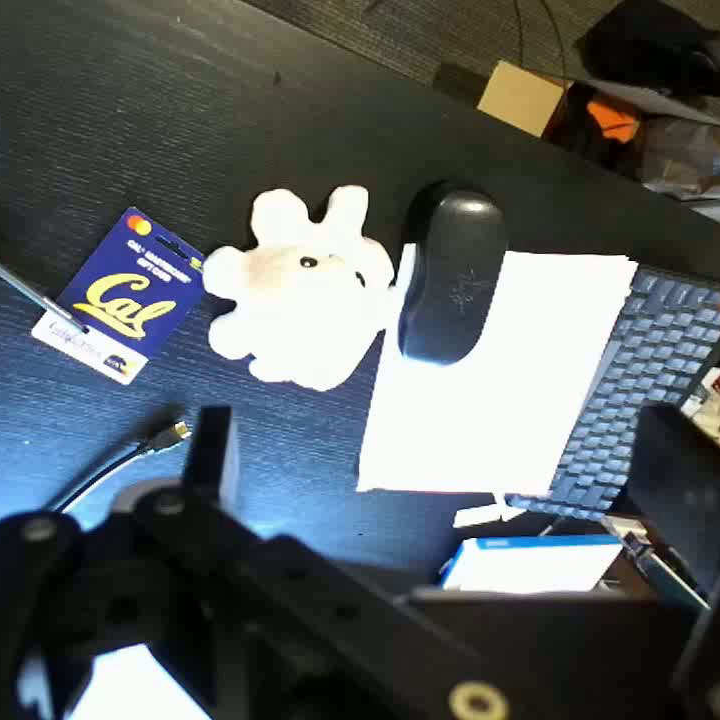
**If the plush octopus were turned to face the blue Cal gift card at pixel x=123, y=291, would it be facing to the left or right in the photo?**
left

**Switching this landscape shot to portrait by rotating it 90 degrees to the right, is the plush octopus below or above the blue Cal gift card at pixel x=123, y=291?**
below

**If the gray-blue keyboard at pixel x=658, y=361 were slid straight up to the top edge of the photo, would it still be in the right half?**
yes

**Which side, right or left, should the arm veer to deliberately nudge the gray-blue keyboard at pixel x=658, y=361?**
right

